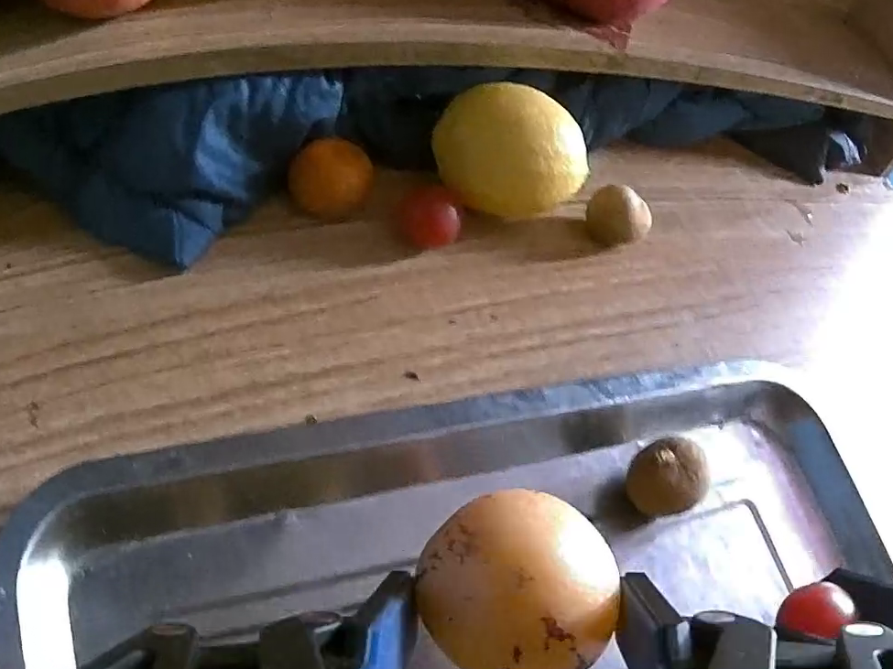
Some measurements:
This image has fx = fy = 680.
### Is the breadth of the pale round fruit at <517, 592> smaller than 3 inches?
Yes.

### Would you say the metal tray or the lemon is farther from the camera?
The lemon.

